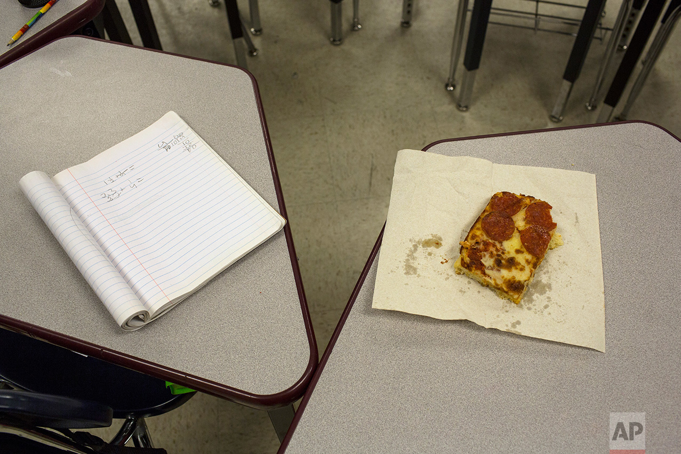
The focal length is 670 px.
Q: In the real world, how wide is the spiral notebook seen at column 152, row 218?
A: 0.240 metres
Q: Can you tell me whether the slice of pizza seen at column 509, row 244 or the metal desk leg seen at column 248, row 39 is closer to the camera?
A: the slice of pizza
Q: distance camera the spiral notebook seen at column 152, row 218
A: 0.851 metres
